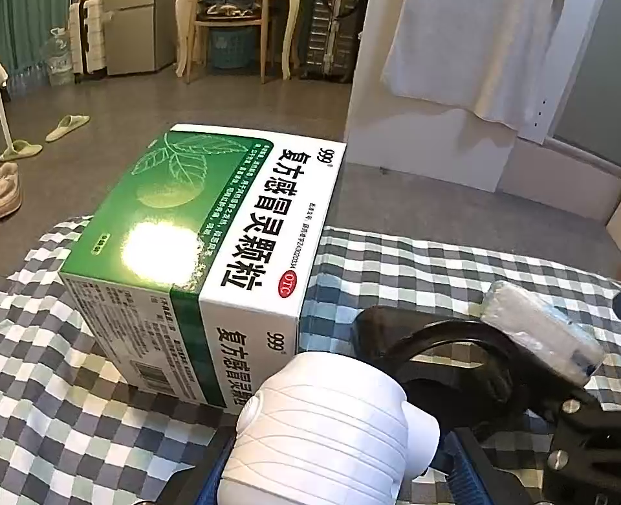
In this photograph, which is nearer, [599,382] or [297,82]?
[599,382]

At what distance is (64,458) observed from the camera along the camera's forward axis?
11.9 cm

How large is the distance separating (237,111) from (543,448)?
1881 millimetres

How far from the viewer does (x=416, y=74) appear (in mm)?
1151

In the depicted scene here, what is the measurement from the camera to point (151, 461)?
126 mm

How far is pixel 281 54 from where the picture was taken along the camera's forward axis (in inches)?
89.03

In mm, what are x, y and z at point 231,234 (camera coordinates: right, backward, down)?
(-23, -114, -6)

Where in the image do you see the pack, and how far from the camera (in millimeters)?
(541, 322), 124 millimeters

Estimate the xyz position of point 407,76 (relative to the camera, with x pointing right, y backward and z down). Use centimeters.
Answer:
(28.7, -115.5, -57.1)

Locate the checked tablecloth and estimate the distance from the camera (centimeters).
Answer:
[33, 408], 12.6 centimeters

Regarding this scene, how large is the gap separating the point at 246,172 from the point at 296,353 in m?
0.07

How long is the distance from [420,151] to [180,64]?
5.830 ft

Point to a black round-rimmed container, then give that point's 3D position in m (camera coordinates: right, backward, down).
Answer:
[455,355], at (0.061, -0.155, 0.041)

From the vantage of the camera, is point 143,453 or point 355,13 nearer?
point 143,453

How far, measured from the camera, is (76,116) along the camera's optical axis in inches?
66.80

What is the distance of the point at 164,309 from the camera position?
104 mm

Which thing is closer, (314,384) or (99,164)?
(314,384)

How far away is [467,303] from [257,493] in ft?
0.54

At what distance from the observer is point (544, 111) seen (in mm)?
1216

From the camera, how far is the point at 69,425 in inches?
5.13
